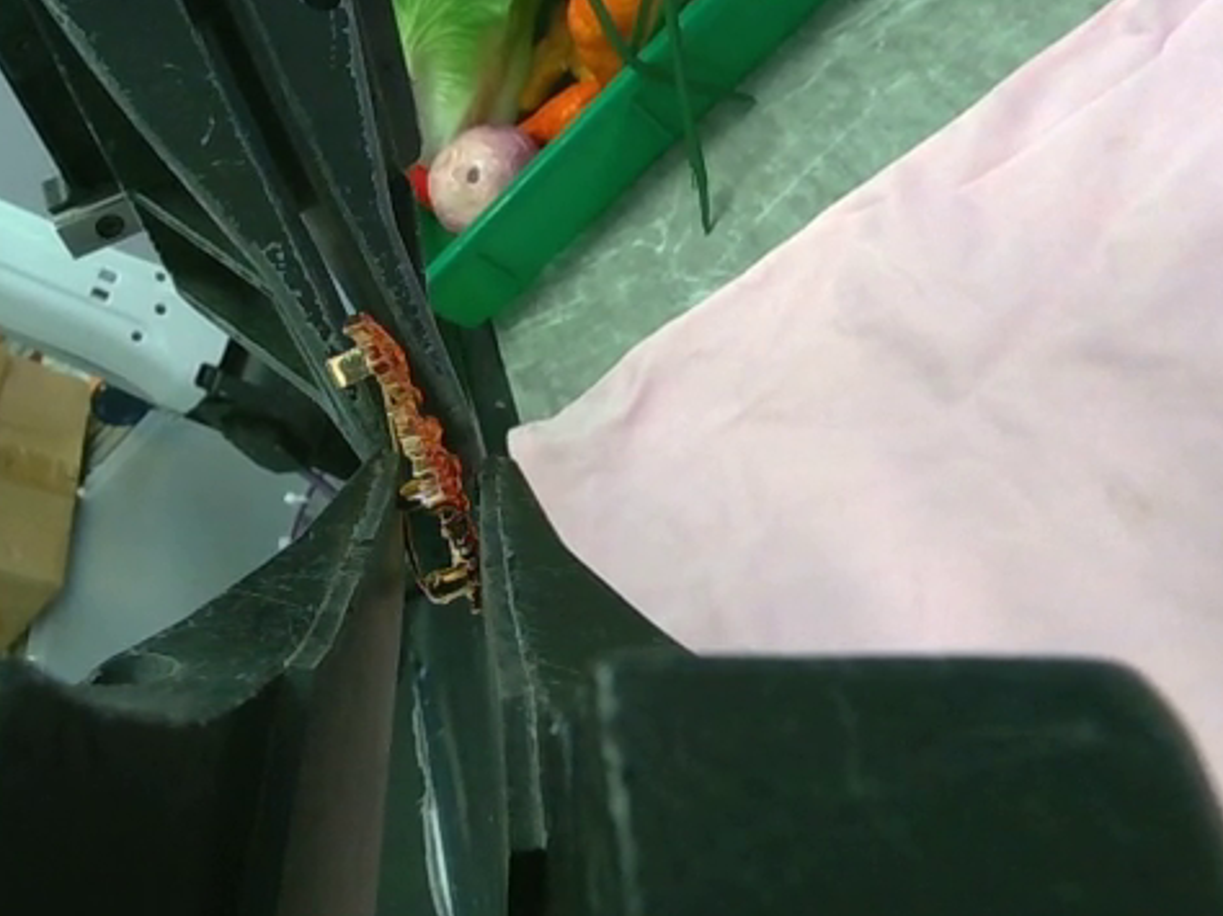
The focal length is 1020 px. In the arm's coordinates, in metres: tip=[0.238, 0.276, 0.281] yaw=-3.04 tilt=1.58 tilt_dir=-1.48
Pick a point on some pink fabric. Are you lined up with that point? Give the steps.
Pink fabric: pixel (976, 421)
Going straight down, the gripper lands at: (1090, 840)
Gap right in the image ≈ 0.013 m, after correcting for the viewing angle (in raw pixels, the point is left of the landing spot)
Gap up in the image ≈ 0.142 m
Image right, in the arm's axes = (cos(yaw), sin(yaw)) = (cos(-3.04), sin(-3.04)) = (-0.995, -0.101)
Image up, in the arm's axes = (-sin(yaw), cos(yaw)) = (0.101, -0.995)
Move = gap right * image right + gap up * image up = 0.013 * (-0.995, -0.101) + 0.142 * (0.101, -0.995) = (0.001, -0.143) m
New position = tip + move = (0.238, 0.276) + (0.001, -0.143) = (0.239, 0.133) m
Distance to move = sqrt(0.001^2 + (-0.143)^2) = 0.143 m
Lined up (within 0.02 m)? 0.143 >= 0.02, so no
